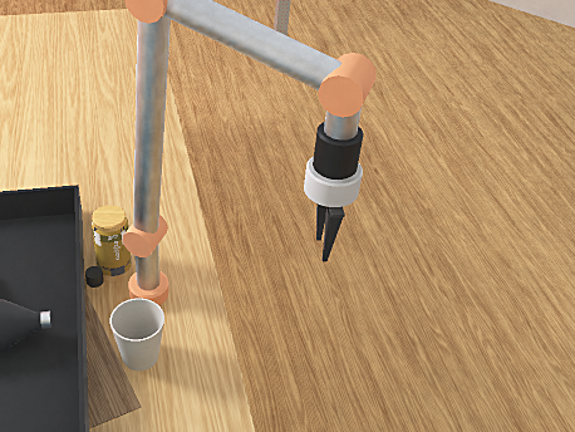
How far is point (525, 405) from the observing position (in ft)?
6.68

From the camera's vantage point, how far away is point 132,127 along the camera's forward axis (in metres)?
1.71

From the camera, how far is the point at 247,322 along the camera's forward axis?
7.060 ft

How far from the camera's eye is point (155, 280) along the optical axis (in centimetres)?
126.3

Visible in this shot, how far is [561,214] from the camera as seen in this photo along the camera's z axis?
268.9cm

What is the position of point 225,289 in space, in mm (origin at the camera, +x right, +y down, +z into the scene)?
(-205, 241, 2242)

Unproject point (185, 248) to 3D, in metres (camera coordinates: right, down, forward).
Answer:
(-0.213, 0.067, 1.413)

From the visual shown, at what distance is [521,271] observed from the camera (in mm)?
2438

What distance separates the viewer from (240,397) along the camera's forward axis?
1.17 metres

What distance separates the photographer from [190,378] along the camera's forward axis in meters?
1.18

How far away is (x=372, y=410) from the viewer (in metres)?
1.97

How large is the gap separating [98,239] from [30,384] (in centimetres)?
28.9

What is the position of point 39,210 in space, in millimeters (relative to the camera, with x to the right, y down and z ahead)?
(-529, -12, 1424)
